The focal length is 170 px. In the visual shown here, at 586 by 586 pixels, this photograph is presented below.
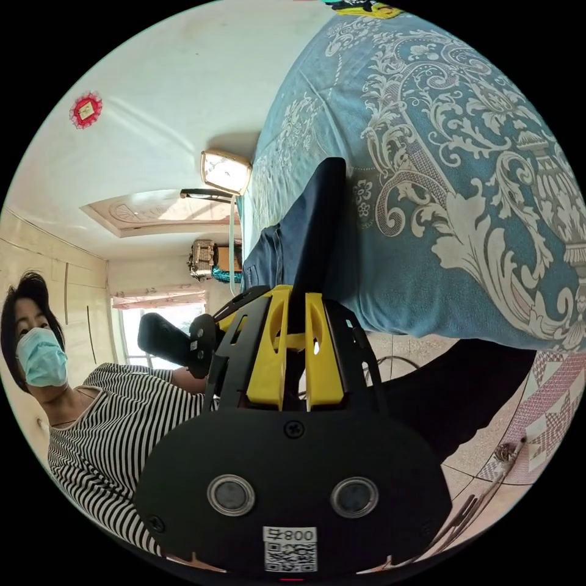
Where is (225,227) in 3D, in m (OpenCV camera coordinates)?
(-1.180, -1.201, 2.639)

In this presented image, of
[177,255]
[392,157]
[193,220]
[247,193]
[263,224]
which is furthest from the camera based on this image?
[177,255]

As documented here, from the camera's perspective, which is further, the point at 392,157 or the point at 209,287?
the point at 209,287

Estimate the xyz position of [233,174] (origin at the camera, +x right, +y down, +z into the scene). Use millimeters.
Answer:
(-505, -1014, 1142)

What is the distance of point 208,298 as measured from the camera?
11.943 ft

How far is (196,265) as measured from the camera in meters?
2.705

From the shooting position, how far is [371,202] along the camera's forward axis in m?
0.213

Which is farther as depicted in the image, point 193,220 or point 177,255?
point 177,255

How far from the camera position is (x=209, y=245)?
2775 mm

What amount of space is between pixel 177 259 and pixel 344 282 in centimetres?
413.7

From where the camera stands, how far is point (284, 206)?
54.4 cm

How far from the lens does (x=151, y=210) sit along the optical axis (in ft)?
5.403

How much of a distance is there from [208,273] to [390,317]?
338.8cm

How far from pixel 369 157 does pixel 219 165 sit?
136.8 centimetres

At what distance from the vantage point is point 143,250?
2643 millimetres

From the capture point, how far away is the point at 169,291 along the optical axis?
3224 mm

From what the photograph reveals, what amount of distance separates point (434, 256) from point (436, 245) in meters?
0.011

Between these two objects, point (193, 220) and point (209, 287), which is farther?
point (209, 287)

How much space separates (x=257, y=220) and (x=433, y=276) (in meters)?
0.977

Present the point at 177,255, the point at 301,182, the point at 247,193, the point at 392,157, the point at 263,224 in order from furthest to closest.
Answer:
1. the point at 177,255
2. the point at 247,193
3. the point at 263,224
4. the point at 301,182
5. the point at 392,157

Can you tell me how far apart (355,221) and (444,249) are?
0.480ft

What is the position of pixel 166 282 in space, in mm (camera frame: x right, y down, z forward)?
(-2877, -342, 3206)

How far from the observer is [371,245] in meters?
0.222
